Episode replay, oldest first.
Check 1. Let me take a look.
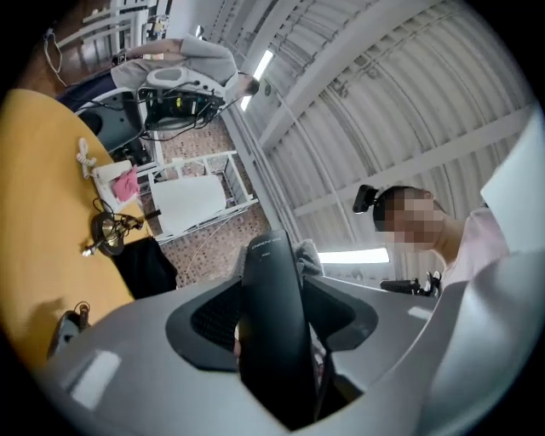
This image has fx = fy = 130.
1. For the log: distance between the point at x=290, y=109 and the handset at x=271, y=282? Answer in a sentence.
A straight line from the point at x=290, y=109 to the handset at x=271, y=282 would be 246.0 centimetres long.
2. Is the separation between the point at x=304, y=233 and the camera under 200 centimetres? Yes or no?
no
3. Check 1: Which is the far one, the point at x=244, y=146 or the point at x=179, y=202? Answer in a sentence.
As for the point at x=244, y=146 and the point at x=179, y=202, the farther away is the point at x=244, y=146.
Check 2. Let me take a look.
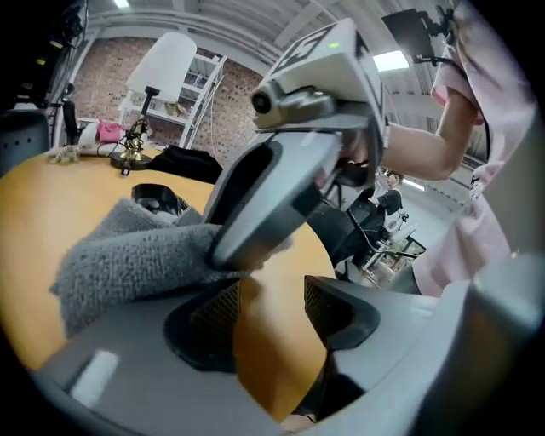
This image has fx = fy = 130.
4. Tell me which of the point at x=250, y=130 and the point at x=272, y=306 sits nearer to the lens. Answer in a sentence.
The point at x=250, y=130 and the point at x=272, y=306 differ in depth, and the closer of them is the point at x=272, y=306.
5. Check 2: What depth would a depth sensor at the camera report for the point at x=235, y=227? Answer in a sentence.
By my estimate, the point at x=235, y=227 is 7.9 centimetres from the camera.
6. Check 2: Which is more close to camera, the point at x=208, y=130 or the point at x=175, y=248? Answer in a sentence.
In the depth comparison of the point at x=208, y=130 and the point at x=175, y=248, the closer one is the point at x=175, y=248.
